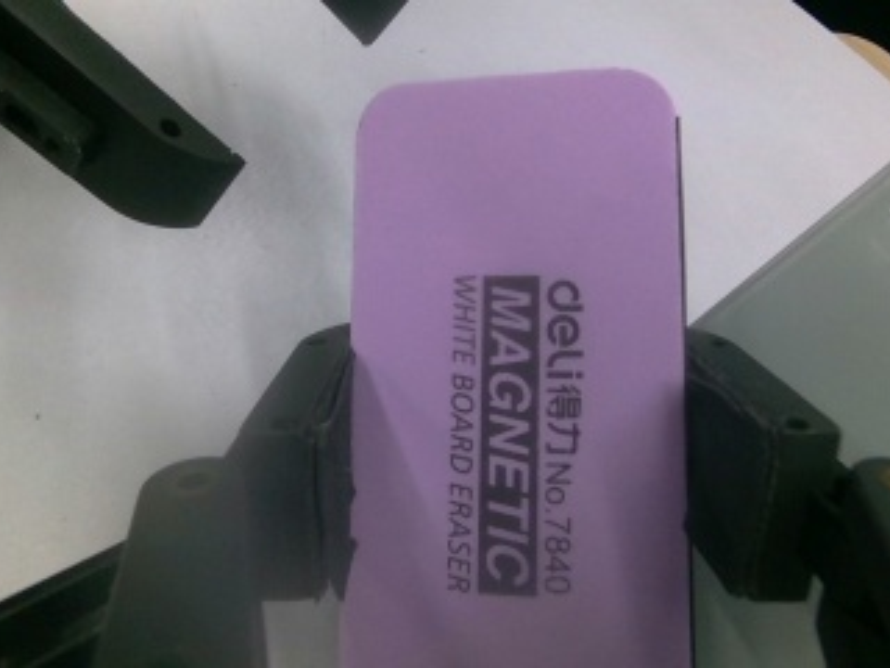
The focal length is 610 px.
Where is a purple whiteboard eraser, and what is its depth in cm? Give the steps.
Pixel: (518, 571)
Edge pixels: (357, 368), (682, 368)
Span in pixels = 682 - 357 = 325 px
Physical span ≈ 4.6 cm
Depth = focal length × physical span / span in pixels = 610 × 4.6 / 325 = 8.6 cm
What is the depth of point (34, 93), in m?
0.087
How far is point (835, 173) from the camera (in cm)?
27.3
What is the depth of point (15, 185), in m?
0.169
